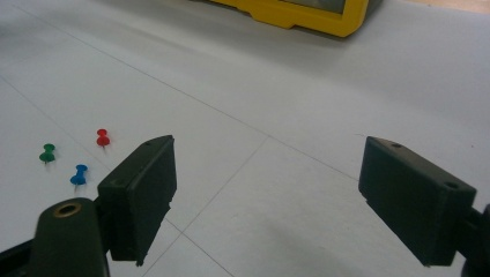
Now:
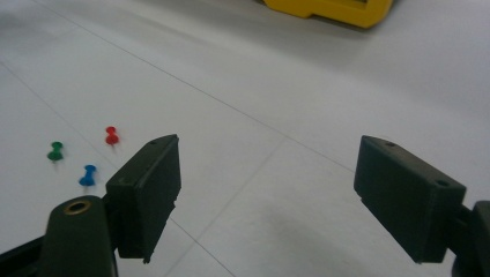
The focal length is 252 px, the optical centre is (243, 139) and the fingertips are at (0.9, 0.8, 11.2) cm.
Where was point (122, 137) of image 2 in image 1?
[113, 139]
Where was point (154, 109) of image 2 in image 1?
[144, 112]
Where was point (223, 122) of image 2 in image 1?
[210, 124]
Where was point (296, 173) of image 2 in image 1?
[277, 169]
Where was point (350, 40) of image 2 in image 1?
[329, 49]
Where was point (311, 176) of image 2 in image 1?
[292, 171]
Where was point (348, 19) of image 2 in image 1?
[326, 29]
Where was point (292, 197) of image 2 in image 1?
[274, 191]
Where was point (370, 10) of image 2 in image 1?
[346, 21]
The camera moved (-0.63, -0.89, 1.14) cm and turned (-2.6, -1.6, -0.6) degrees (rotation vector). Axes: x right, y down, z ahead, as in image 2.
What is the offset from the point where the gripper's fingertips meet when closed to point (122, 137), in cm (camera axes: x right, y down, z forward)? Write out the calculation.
Match in image 1: (113, 139)
Lens distortion: small
Corrected for the turn = (113, 139) rotated by (2.6, 1.6, 0.6) degrees = (122, 126)
Parallax in y = 126 − 137 = -11 px
Pixels from centre = 126 − 139 = -13 px
Depth = (focal length × move down − pixels from centre × move ahead) / parallax = (252 × (-0.89) − (-13) × 1.14) / (-11) = (-224.28 − (-14.82)) / (-11) = -209.46 / (-11) = 19.0 cm
Right of the camera = (x − centre x) × depth / focal length = (122 − 243) × 19.0 / 252 = -9.1 cm
Down from the camera = (y − centre y) × depth / focal length = (137 − 139) × 19.0 / 252 = -0.2 cm
Offset = (right, down, depth) − fingertips = (-9.1, -0.2, 19.0) − (0.9, 0.8, 11.2) = (-10.0, -1.0, 7.8) cm
Between the fingers? no
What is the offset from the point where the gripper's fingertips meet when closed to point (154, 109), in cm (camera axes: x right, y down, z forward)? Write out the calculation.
Match in image 1: (144, 112)
Lens distortion: small
Corrected for the turn = (144, 112) rotated by (2.6, 1.6, 0.6) degrees = (152, 100)
Parallax in y = 100 − 109 = -9 px, too small to triangulate
Depth by eye ≈ 21.4 cm
Right of the camera ≈ -7.7 cm
Down from the camera ≈ -2.6 cm
Offset = (right, down, depth) − fingertips = (-7.7, -2.6, 21.4) − (0.9, 0.8, 11.2) = (-8.6, -3.4, 10.2) cm
Between the fingers? no
